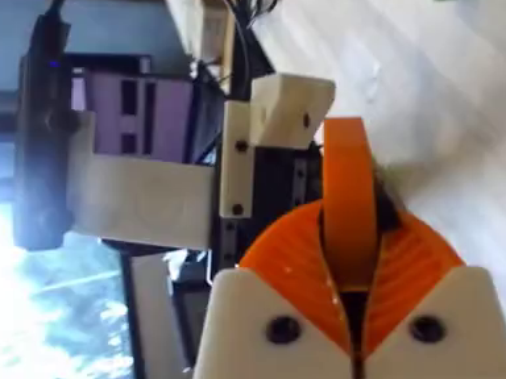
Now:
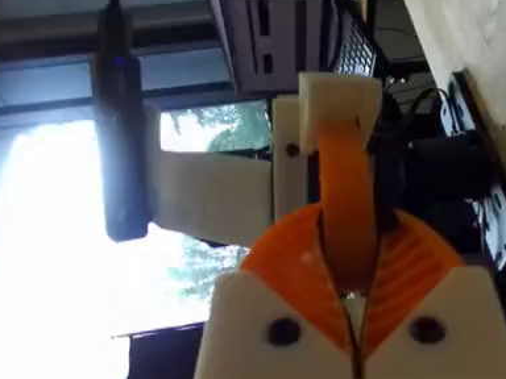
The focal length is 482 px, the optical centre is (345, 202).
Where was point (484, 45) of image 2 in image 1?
[366, 105]
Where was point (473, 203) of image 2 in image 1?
hidden
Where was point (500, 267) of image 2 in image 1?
hidden
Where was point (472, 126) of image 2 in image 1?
hidden
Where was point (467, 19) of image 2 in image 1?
[349, 86]
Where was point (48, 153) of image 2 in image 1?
out of view
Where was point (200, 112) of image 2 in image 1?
hidden
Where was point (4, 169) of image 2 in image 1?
out of view
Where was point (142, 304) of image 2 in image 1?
out of view
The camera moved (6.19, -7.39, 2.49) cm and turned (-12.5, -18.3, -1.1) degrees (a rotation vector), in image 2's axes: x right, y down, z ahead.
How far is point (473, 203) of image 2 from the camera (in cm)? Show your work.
Match in image 1: hidden, so can't triangulate
Depth: about 49.1 cm
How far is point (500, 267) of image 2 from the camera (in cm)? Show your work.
Match in image 1: hidden, so can't triangulate
Depth: about 43.8 cm
